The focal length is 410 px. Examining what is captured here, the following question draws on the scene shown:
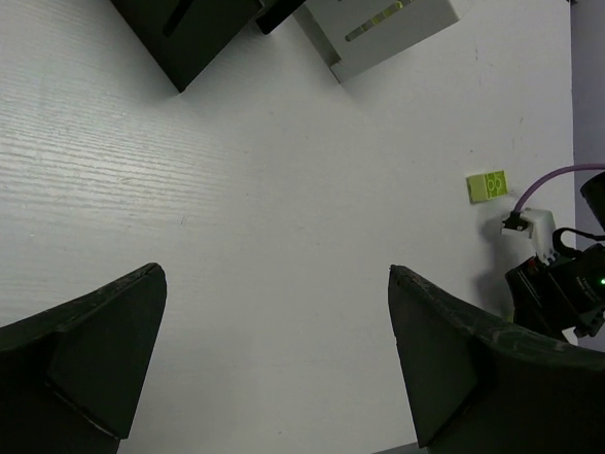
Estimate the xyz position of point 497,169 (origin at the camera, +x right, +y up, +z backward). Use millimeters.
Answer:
(260, 77, -544)

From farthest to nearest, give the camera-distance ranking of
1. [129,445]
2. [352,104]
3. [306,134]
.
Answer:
[352,104] > [306,134] > [129,445]

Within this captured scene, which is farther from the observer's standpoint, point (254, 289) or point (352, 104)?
point (352, 104)

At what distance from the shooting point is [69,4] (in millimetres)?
261

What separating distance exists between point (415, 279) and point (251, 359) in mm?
230

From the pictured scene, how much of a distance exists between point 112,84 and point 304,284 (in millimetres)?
215

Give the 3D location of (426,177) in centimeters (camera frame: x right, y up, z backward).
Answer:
(13.9, 5.6, -45.8)

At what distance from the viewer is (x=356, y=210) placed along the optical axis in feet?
1.296

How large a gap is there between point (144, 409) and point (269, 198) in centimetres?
18.3

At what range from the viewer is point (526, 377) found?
6.3 cm

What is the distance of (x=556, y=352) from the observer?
0.231 ft

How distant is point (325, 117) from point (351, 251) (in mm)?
129

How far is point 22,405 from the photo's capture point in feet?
0.227

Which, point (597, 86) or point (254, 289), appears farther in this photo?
point (597, 86)

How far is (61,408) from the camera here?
3.19 inches

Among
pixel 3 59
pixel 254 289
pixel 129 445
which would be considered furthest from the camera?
pixel 254 289

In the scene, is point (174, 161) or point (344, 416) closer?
point (174, 161)

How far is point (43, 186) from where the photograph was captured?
0.247m

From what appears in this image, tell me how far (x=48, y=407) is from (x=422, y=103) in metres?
0.462

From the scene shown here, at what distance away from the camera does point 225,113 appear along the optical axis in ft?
1.057

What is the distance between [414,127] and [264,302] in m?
0.261

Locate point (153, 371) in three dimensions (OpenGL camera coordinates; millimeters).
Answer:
(-104, -101, -278)

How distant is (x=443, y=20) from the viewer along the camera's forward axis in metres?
0.293
